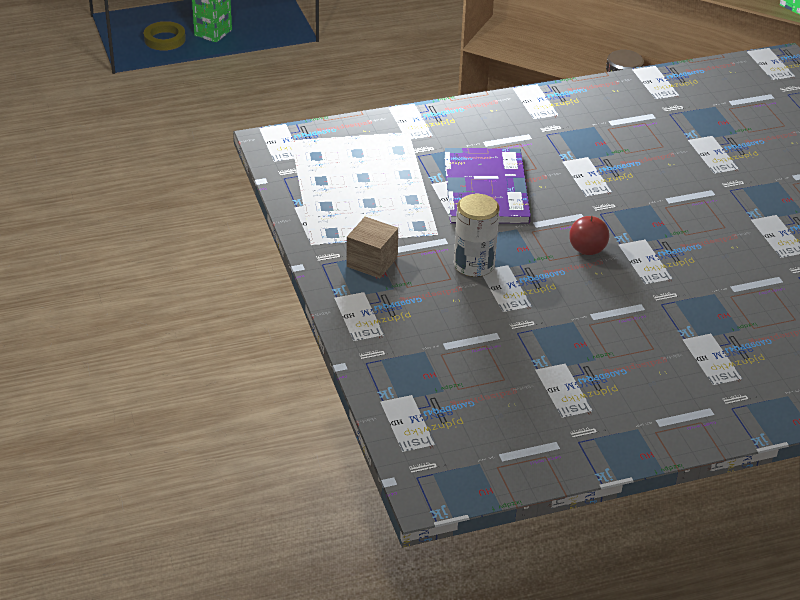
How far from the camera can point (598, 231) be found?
2.530m

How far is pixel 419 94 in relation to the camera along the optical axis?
4.142m

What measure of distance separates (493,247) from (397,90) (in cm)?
173.3

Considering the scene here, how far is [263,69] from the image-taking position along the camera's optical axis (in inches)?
165.92

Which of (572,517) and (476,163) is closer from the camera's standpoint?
(476,163)

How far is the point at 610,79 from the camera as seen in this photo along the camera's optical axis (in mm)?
2969

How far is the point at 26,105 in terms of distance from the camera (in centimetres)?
405.7

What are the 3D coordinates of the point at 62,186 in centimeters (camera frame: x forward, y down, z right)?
(379.9, -27.2, -80.9)

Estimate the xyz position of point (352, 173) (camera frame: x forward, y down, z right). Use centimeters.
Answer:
(272.2, -21.7, -8.2)

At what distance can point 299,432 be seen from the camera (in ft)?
10.474

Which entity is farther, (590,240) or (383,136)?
(383,136)

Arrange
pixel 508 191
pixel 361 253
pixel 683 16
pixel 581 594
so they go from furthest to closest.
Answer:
pixel 683 16 → pixel 581 594 → pixel 508 191 → pixel 361 253

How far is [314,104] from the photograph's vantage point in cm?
409.4

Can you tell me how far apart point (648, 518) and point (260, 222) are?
47.52 inches

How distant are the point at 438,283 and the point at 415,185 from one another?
261 millimetres

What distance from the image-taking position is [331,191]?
2.681 metres

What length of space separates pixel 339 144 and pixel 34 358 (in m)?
0.950
